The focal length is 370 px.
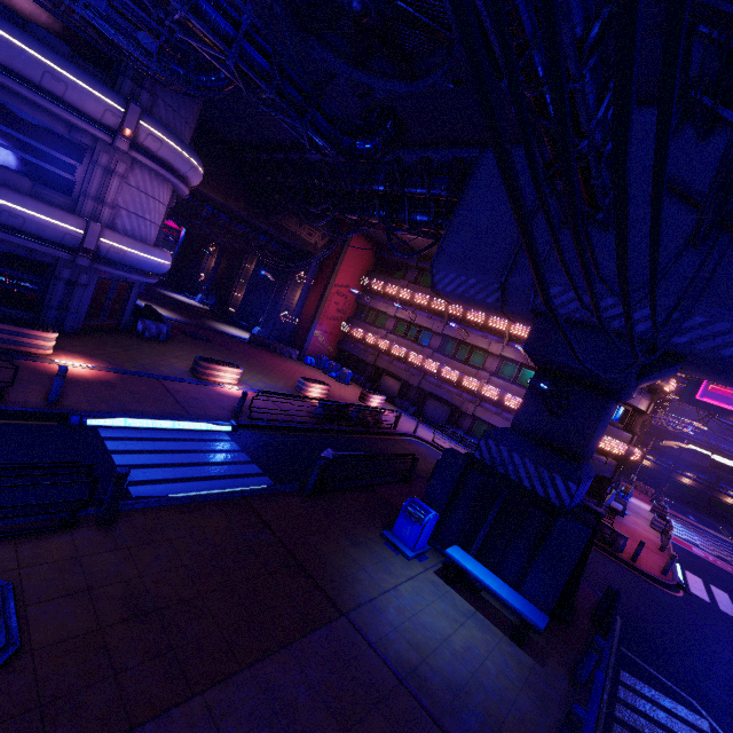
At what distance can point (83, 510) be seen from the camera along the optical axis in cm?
672

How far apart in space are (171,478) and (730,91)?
14.9m

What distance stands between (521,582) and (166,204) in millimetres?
20852

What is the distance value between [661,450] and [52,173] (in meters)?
73.4

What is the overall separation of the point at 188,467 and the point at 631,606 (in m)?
15.3

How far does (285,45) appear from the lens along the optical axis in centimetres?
1226

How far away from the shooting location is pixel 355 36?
370 inches

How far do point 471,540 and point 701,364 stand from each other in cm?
720

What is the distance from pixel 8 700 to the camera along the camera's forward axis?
12.7ft

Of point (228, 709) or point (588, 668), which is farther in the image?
point (588, 668)

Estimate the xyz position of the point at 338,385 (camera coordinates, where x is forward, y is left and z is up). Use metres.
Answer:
(29.16, 2.23, -1.50)

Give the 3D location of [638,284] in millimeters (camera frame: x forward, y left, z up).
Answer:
(8367, -6210, 1870)

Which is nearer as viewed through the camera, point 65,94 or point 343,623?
point 343,623

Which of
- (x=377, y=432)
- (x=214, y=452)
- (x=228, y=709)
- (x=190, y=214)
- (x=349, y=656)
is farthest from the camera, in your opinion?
(x=190, y=214)

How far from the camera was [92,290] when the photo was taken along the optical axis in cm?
1579

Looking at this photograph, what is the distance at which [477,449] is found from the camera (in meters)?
10.8

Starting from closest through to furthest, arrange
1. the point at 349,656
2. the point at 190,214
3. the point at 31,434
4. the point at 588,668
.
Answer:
the point at 349,656 < the point at 588,668 < the point at 31,434 < the point at 190,214

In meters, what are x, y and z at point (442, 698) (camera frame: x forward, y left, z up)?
(6.02, -1.25, -5.44)

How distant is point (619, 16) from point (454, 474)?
1081 centimetres

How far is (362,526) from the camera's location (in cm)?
1016

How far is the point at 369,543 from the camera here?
9477 mm

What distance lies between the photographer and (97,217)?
1465 centimetres

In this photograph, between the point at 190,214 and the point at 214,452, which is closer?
the point at 214,452
